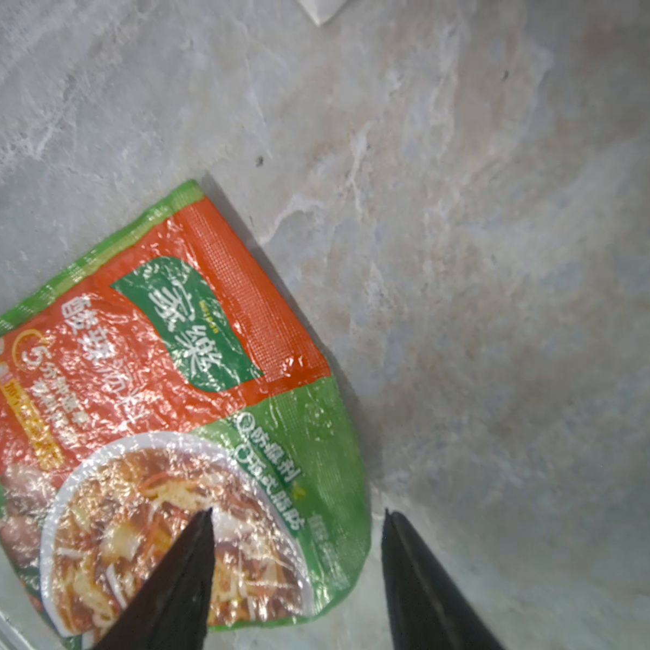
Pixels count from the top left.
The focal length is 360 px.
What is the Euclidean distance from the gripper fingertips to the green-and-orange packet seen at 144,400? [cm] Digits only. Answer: 6.1
